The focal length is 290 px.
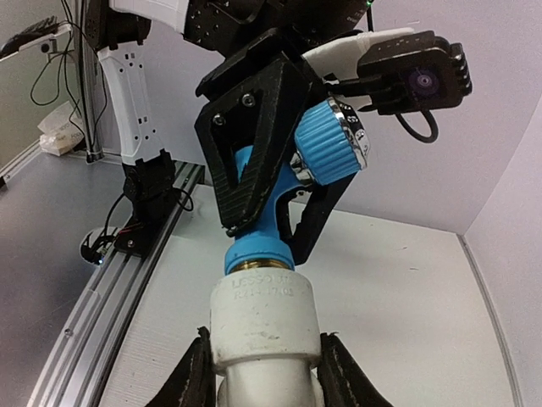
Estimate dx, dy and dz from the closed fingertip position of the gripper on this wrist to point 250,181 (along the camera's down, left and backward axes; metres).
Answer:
(-0.060, 0.008, -0.023)

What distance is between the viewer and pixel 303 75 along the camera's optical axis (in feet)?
0.445

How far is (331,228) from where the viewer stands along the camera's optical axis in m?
0.642

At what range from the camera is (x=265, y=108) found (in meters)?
0.127

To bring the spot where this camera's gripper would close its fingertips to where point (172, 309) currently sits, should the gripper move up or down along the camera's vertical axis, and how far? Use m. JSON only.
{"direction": "down", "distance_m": 0.117}

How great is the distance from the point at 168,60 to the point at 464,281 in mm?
827

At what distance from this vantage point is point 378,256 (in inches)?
23.27

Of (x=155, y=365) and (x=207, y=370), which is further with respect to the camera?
(x=155, y=365)

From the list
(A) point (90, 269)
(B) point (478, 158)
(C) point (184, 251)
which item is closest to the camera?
(A) point (90, 269)

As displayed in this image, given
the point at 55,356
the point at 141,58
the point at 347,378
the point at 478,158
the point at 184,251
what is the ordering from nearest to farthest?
the point at 347,378 < the point at 55,356 < the point at 141,58 < the point at 184,251 < the point at 478,158

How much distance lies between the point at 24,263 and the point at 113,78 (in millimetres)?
382

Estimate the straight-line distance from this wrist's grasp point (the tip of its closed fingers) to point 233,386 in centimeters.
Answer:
2.4

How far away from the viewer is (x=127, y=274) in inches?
17.84

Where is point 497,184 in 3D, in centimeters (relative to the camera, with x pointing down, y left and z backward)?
(-5.2, -61.0, -59.8)

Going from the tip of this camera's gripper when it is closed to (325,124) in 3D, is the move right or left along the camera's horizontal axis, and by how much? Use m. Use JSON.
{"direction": "right", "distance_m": 0.024}

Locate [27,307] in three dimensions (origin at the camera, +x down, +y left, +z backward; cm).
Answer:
(17.3, 39.8, -35.6)

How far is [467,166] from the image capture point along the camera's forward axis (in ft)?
1.928

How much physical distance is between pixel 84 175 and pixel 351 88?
2.312 feet

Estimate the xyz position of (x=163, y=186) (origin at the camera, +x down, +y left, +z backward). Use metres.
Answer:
(-0.031, 0.176, -0.482)

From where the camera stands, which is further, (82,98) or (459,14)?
(82,98)

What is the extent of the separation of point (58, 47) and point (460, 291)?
3.768ft

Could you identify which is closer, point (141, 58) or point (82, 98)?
point (141, 58)

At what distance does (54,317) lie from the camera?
359 millimetres

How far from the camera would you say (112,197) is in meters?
0.599

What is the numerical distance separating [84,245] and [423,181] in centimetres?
75.3

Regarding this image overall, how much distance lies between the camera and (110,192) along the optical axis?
2.000ft

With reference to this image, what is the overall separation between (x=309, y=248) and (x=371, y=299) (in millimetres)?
431
